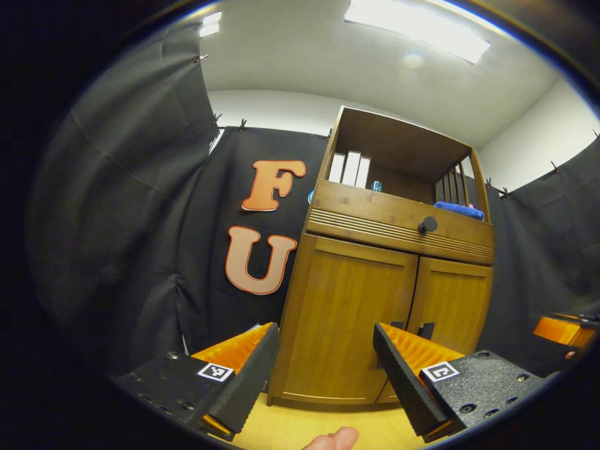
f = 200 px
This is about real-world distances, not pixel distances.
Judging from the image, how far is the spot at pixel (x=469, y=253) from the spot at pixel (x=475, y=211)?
~6.9 inches
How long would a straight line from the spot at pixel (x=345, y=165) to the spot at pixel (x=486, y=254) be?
~21.5 inches
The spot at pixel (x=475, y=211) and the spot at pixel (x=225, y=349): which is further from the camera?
the spot at pixel (x=475, y=211)
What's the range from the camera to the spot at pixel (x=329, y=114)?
~68.6 inches
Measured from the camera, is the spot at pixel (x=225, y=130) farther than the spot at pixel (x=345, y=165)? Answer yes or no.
yes
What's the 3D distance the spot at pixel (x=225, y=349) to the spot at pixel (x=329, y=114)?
~85.2 inches
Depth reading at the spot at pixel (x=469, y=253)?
~15.1 inches
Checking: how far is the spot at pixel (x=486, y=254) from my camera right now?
~14.7 inches
